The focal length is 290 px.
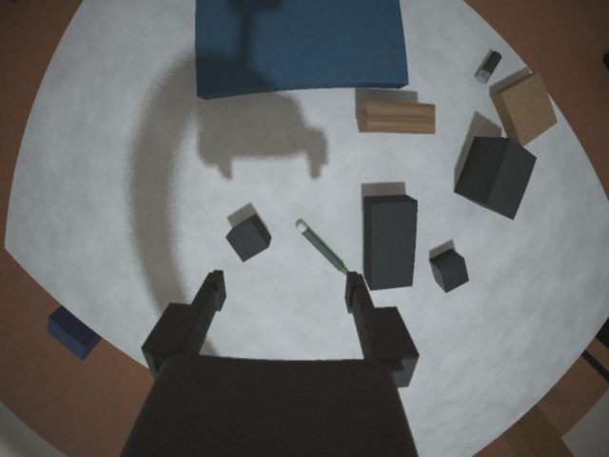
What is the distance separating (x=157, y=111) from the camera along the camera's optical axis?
0.289 metres

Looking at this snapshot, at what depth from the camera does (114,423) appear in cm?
153.0

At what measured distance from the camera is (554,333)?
0.402 metres

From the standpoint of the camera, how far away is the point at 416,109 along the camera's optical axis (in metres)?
0.253

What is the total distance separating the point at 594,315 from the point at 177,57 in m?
0.907

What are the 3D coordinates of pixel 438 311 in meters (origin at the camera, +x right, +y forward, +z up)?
(0.190, 0.370, -0.118)

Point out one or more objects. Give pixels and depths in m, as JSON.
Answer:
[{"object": "box", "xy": [389, 241], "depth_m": 0.298}, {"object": "battery", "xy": [489, 68], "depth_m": 0.261}, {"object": "pen", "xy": [321, 248], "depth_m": 0.328}, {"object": "cube", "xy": [249, 238], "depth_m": 0.299}, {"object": "block", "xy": [397, 117], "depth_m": 0.256}]

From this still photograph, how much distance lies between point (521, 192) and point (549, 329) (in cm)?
37.2

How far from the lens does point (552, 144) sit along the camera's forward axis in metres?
0.299

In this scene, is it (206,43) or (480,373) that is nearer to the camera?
(206,43)

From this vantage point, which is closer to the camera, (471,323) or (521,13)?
(471,323)

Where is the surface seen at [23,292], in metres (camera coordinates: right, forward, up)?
(-1.803, 1.197, -0.412)

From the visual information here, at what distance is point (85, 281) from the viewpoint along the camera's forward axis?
0.353m

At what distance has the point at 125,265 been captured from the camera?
1.130ft

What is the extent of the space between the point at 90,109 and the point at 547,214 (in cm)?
66.1

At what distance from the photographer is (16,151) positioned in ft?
3.122

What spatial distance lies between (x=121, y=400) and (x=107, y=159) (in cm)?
193.9

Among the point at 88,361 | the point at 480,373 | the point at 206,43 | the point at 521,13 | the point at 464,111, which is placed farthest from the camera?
the point at 88,361
